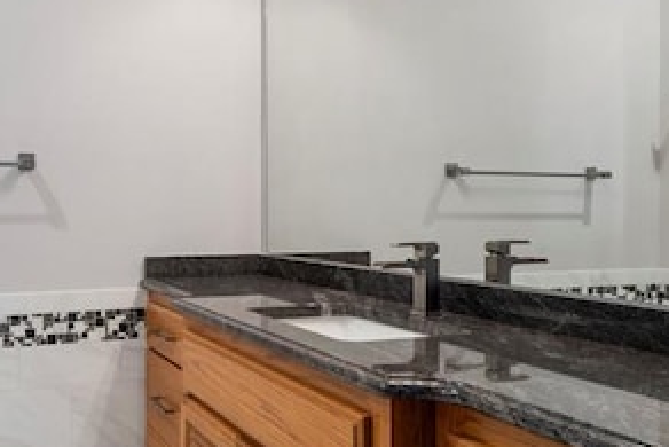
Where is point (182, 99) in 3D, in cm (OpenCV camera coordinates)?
(-52, -42, 236)

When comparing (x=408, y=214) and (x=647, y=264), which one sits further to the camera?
(x=408, y=214)

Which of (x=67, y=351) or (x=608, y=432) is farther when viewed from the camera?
(x=67, y=351)

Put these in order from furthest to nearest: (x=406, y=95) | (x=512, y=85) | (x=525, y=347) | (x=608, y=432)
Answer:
(x=406, y=95) > (x=512, y=85) > (x=525, y=347) > (x=608, y=432)

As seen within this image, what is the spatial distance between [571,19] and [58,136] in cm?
147

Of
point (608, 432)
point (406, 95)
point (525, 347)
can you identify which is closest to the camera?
point (608, 432)

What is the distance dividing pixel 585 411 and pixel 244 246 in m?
1.73

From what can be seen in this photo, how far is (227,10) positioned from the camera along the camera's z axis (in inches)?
96.3

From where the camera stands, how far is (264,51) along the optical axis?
2522 mm

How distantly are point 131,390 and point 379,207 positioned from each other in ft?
3.35

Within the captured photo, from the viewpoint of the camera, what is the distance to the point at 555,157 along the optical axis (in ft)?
5.14

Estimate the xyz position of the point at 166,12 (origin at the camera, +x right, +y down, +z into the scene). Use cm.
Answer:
(-57, -72, 232)

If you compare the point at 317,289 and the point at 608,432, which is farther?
the point at 317,289

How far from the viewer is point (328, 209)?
225 centimetres

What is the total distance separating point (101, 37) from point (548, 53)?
1362 millimetres

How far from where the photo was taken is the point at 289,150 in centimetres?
242

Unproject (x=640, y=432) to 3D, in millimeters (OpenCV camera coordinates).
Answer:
(303, 213, 822)

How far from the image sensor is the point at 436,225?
182 centimetres

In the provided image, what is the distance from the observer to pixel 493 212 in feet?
5.57

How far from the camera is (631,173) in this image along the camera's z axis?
1.41m

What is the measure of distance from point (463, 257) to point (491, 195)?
6.2 inches

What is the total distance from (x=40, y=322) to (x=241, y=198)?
81 centimetres

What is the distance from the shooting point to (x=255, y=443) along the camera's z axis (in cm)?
136
